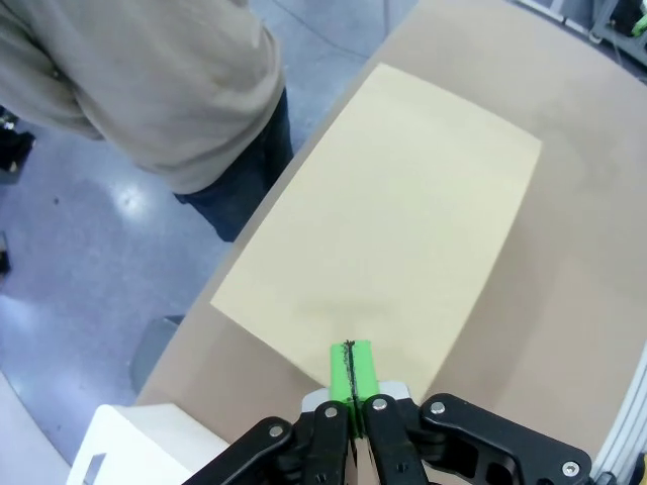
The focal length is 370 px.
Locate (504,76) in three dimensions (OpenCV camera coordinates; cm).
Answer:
(30.2, -28.7, 51.4)

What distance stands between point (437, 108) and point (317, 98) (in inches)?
52.41

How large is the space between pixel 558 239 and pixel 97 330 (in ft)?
5.917

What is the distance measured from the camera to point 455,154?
14.03 inches

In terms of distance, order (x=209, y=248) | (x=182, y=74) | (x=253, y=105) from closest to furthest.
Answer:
(x=182, y=74) < (x=253, y=105) < (x=209, y=248)

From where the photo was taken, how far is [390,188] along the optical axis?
35.4cm

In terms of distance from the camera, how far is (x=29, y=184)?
1.821 metres

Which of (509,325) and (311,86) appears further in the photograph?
(311,86)

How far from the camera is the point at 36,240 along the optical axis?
1690 mm

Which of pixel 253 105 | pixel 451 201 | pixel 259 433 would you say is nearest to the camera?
pixel 259 433

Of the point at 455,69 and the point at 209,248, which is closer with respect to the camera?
the point at 455,69

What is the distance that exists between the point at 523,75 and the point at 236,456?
659 millimetres

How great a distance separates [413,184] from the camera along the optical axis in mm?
352

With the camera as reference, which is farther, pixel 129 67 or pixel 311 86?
pixel 311 86

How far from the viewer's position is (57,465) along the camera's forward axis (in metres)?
1.307

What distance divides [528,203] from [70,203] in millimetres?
2126

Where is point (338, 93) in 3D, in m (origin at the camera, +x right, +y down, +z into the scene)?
(0.067, -0.710, 1.582)

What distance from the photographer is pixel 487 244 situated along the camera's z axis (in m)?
0.329

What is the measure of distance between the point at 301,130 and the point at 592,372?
142.4cm

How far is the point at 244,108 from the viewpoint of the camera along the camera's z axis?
0.556 meters

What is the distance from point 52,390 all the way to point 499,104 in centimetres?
217.4

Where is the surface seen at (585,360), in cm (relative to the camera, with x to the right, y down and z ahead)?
(35.3, 15.1, 39.0)

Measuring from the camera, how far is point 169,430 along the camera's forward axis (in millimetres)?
344
